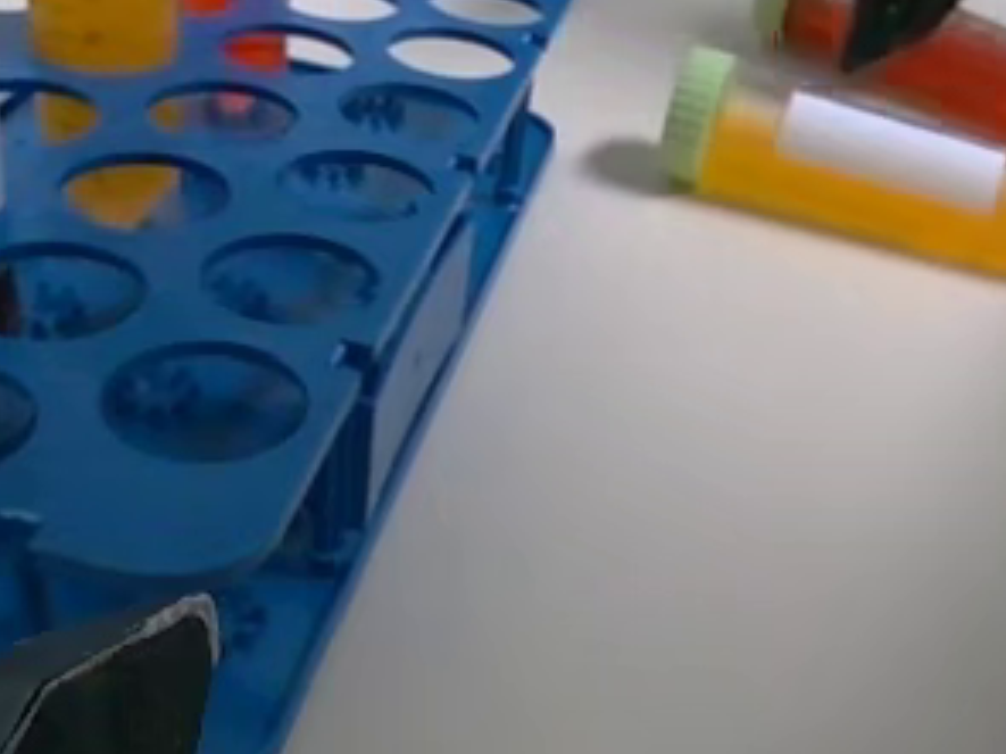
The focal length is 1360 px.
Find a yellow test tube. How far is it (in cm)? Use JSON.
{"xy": [768, 145], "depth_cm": 34.7}
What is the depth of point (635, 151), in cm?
37.1
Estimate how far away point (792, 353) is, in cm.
30.2
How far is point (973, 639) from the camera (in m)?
0.234
